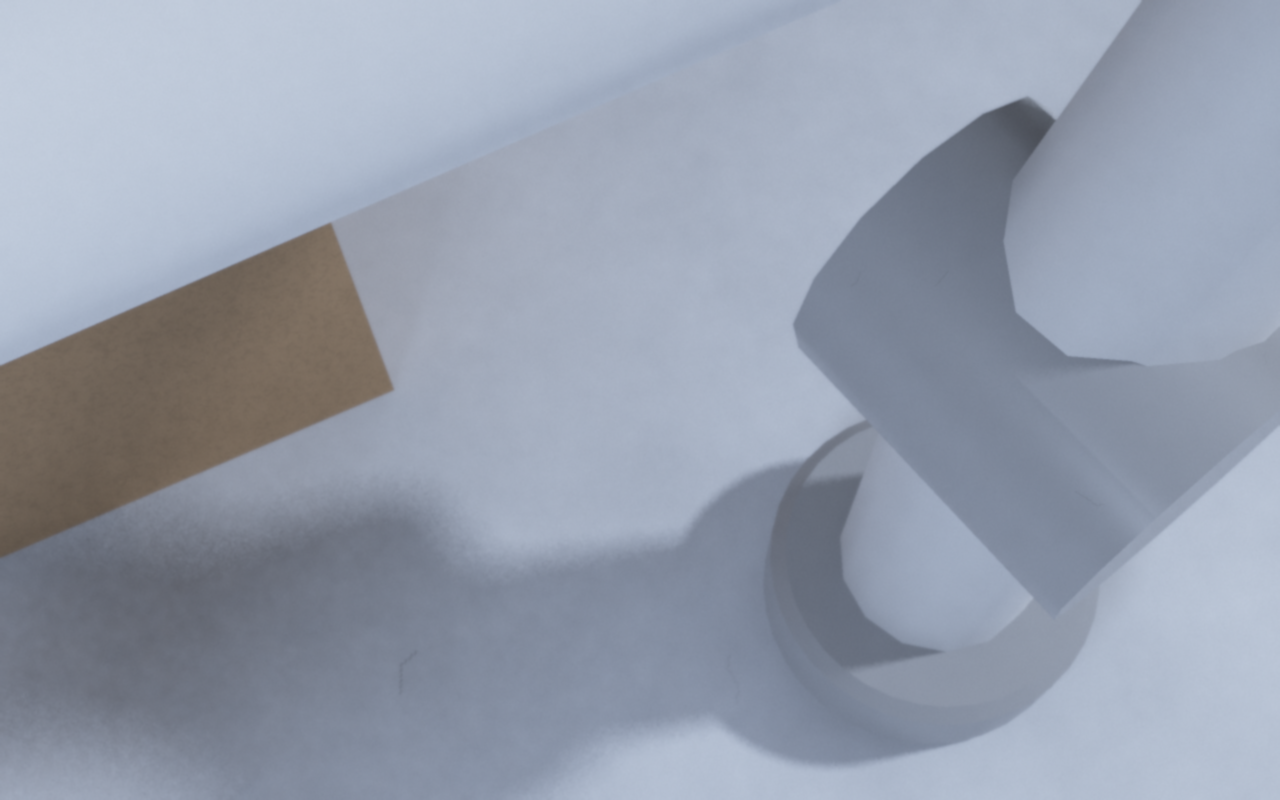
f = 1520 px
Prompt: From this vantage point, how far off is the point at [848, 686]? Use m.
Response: 0.409m

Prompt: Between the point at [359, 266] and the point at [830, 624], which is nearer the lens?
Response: The point at [830, 624]

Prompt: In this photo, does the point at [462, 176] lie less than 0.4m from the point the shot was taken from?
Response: No

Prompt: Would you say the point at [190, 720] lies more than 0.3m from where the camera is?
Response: Yes

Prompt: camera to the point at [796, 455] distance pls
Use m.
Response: 0.471m

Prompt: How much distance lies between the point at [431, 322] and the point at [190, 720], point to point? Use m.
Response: 0.143m

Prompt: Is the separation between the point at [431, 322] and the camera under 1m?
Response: Yes

